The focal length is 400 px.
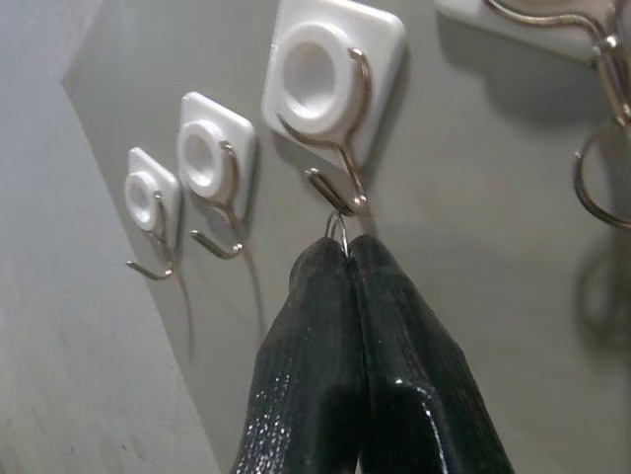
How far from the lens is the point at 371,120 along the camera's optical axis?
10.5cm

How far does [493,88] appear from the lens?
0.301 feet

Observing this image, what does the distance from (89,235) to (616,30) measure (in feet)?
1.04

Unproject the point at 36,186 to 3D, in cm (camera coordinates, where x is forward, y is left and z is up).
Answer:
(34.3, 24.1, 4.0)

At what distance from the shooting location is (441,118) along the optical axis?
0.10 meters

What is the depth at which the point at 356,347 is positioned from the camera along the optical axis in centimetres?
6.3

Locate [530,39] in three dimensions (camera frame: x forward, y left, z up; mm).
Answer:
(81, -44, 39)

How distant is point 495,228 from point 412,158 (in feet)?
0.09

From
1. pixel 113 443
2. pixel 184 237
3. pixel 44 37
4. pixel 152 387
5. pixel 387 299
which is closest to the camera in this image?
pixel 387 299

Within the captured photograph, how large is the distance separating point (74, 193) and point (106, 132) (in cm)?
8.8

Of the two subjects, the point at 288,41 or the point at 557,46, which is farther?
the point at 288,41

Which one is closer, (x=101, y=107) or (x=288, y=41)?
(x=288, y=41)

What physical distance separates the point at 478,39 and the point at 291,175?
0.07 m

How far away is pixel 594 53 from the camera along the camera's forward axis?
0.240 ft

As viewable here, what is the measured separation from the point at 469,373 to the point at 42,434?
33.52 inches

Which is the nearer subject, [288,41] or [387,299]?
[387,299]

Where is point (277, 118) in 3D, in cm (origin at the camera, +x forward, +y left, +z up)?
(12.4, 1.2, 3.5)

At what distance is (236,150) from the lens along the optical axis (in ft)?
0.47

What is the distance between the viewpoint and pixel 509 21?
0.08 meters

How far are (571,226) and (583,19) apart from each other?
0.04 metres

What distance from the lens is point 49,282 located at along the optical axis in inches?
16.00

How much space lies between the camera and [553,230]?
9.1cm

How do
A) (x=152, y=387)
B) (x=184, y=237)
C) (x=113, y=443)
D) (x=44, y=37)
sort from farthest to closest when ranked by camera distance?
(x=113, y=443) > (x=152, y=387) > (x=44, y=37) > (x=184, y=237)
